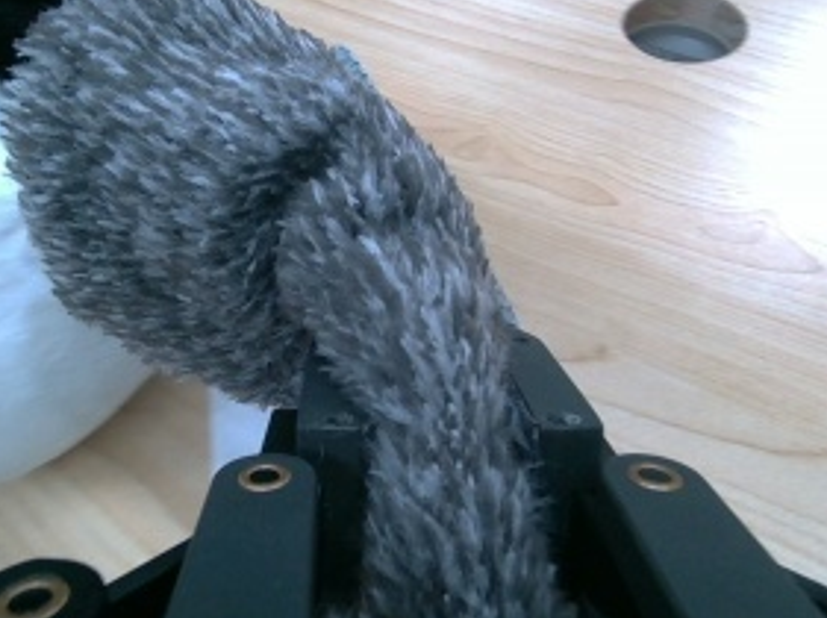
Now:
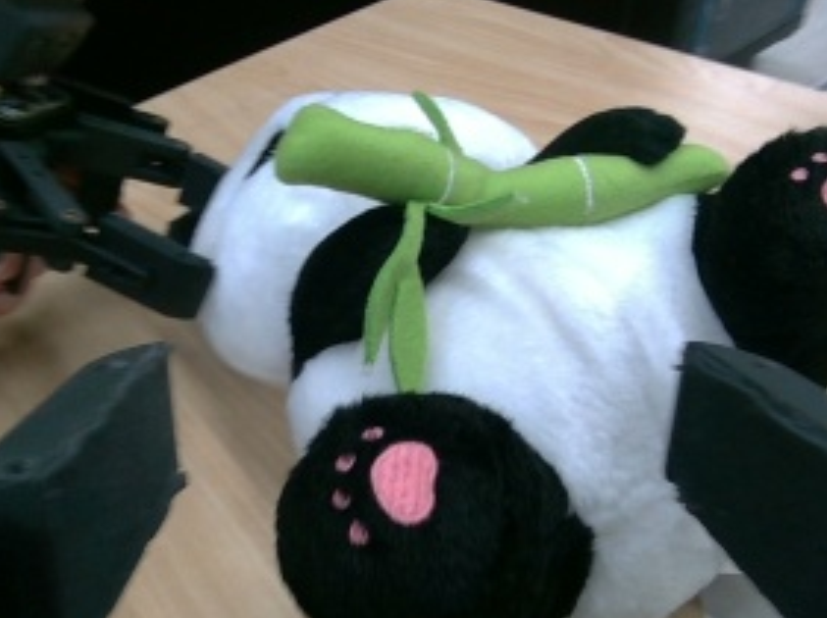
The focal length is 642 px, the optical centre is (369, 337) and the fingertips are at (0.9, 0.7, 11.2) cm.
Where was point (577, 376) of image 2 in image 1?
out of view
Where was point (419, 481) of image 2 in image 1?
out of view
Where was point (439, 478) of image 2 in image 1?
out of view
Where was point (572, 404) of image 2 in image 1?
out of view
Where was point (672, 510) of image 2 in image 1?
[15, 297]
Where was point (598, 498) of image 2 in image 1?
out of view
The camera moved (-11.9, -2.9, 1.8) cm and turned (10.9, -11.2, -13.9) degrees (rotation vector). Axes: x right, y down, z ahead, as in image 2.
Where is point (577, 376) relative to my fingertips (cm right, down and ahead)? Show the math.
Match in image 1: out of view, so can't triangulate
Depth by eye ≈ 13.8 cm
Right of the camera = (x − centre x) × depth ÷ focal length = (577 − 369) × 13.8 ÷ 642 = 4.5 cm
Down from the camera = (y − centre y) × depth ÷ focal length = (376 − 337) × 13.8 ÷ 642 = 0.8 cm
Offset = (right, down, depth) − fingertips = (4.5, 0.8, 13.8) − (0.9, 0.7, 11.2) = (3.6, 0.1, 2.6) cm
Between the fingers? no
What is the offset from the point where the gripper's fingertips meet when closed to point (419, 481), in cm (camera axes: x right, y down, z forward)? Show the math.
Match in image 1: out of view, so can't triangulate
Depth by eye ≈ 11.3 cm
Right of the camera = (x − centre x) × depth ÷ focal length = (419 − 369) × 11.3 ÷ 642 = 0.9 cm
Down from the camera = (y − centre y) × depth ÷ focal length = (481 − 337) × 11.3 ÷ 642 = 2.5 cm
Offset = (right, down, depth) − fingertips = (0.9, 2.5, 11.3) − (0.9, 0.7, 11.2) = (0.0, 1.8, 0.1) cm
Between the fingers? no
